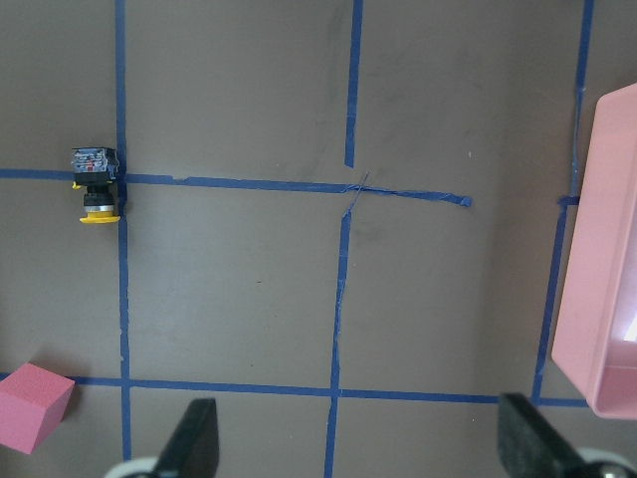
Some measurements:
how far away is the surface at (104, 48) from the camera in this shot
around 0.472 m
More than 0.9 m between the camera and the surface at (517, 266)?
no
Find the real distance, not the image one, between the surface at (361, 208) and the surface at (397, 305).
around 0.116 m
Tell me the distance from the viewpoint to the surface at (179, 298).
around 0.514 m
Is the gap between the camera and the surface at (397, 305) smaller than 0.2 m?
no
distance the surface at (179, 298) and the surface at (534, 25)
around 0.473 m
i need the depth for the surface at (361, 208)
around 0.499 m
